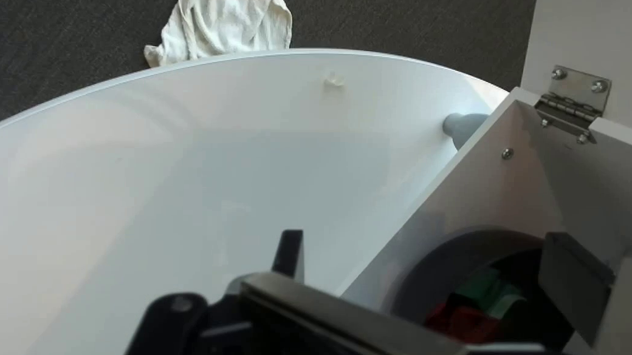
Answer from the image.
white cloth (x, y) ... (226,16)
